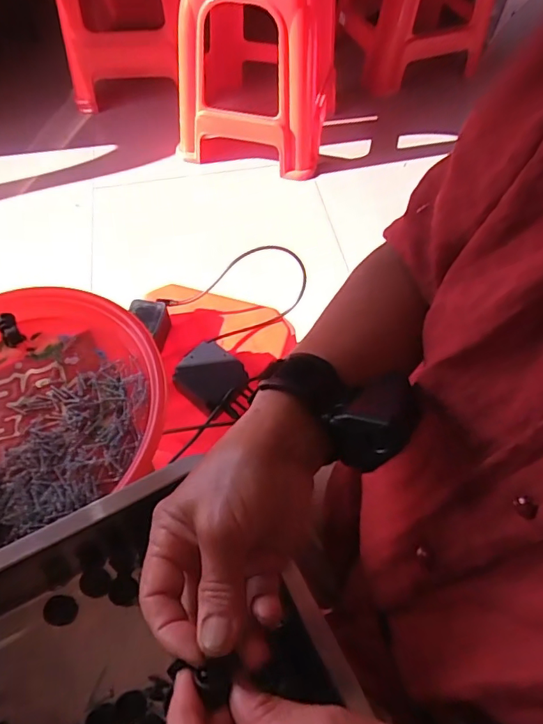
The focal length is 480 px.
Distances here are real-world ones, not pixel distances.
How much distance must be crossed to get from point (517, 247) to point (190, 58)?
1.416m

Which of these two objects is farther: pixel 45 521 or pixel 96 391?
pixel 96 391

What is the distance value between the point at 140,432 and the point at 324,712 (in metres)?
0.230

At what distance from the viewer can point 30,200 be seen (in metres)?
1.263

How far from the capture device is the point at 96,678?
12.21 inches

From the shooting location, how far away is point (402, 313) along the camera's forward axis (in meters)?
0.331

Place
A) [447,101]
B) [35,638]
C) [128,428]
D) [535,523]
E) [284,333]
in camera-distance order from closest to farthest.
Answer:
[535,523] → [35,638] → [128,428] → [284,333] → [447,101]

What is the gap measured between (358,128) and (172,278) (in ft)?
2.507

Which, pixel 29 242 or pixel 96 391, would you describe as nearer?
pixel 96 391

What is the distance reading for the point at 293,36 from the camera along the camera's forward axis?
1103 mm

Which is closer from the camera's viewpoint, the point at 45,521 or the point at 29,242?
the point at 45,521

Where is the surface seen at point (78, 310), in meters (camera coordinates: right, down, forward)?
(-0.176, -0.047, 0.428)

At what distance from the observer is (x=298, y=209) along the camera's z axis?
4.650 feet

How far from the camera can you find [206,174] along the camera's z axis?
4.351 ft

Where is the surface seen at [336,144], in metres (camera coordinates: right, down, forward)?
(0.198, -0.664, 1.446)

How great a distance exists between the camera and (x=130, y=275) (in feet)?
4.587

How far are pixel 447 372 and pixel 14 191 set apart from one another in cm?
136.3

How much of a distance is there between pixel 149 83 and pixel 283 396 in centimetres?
155.9

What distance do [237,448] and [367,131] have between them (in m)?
1.526

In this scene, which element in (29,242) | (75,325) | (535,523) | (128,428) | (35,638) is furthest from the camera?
(29,242)

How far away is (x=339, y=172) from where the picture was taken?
4.545ft

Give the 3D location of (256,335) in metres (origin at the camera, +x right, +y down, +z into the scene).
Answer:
(-0.023, -0.041, 0.713)

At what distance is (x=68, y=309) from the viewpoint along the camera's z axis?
1.416 ft
